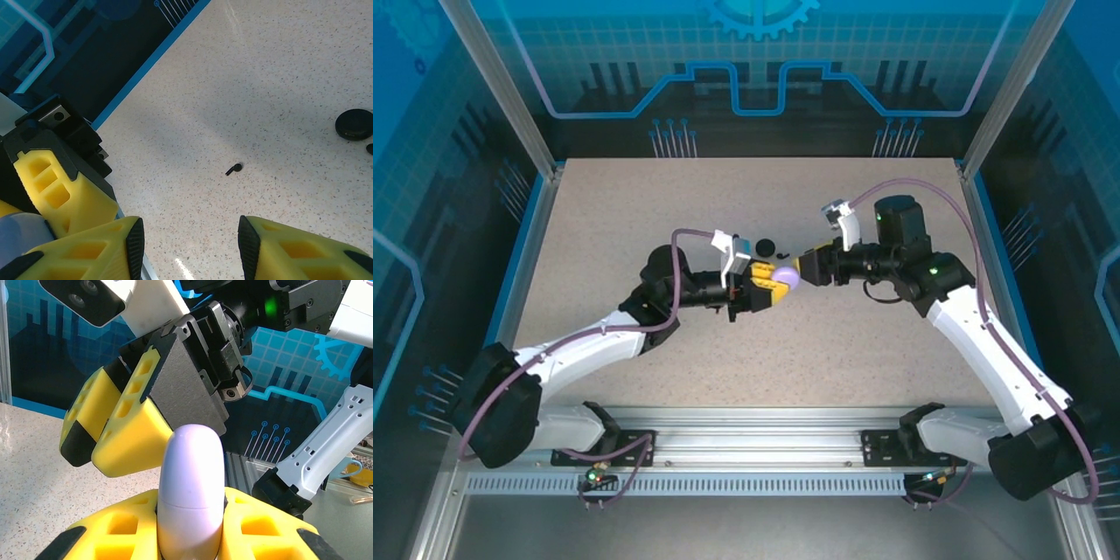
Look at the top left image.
Find the distance between the round black case at column 355, row 124 and the camera.
0.318 meters.
Which way should the end effector shift to line up with the round black case at column 355, row 124, left or right?
Right.
